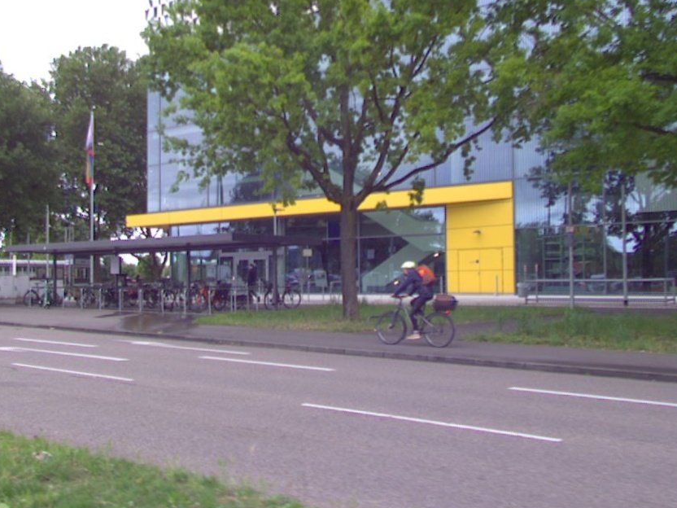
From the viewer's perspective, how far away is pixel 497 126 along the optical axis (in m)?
20.8

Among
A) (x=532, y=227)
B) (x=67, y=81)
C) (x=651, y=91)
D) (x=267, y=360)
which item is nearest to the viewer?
(x=267, y=360)

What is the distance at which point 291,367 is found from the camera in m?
13.9

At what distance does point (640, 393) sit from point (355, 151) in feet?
46.6

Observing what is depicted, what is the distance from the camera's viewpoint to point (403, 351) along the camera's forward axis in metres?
17.4

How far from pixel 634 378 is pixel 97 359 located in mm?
9123

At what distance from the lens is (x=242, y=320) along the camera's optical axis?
25613 millimetres

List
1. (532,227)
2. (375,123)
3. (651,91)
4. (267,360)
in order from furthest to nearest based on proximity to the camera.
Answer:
(532,227) > (375,123) > (651,91) > (267,360)

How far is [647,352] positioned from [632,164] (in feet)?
15.4

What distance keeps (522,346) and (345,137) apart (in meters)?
8.54

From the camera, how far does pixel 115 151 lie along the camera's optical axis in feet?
210

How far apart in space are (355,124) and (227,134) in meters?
6.49

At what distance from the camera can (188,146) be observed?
81.1ft

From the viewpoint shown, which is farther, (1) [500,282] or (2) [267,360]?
(1) [500,282]

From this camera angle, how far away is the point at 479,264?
3921 cm

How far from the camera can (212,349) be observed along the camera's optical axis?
18.4 meters

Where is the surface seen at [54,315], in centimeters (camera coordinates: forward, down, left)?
(3116, 237, 1123)

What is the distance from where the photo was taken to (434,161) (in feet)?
82.7

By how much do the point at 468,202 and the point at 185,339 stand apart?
2172 cm

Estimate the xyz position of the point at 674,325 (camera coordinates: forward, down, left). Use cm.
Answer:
(2042, 165, -799)

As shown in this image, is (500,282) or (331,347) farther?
(500,282)

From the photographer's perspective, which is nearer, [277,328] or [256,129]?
[256,129]

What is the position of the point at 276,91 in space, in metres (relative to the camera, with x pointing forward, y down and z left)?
(19.57, -3.81, 1.53)
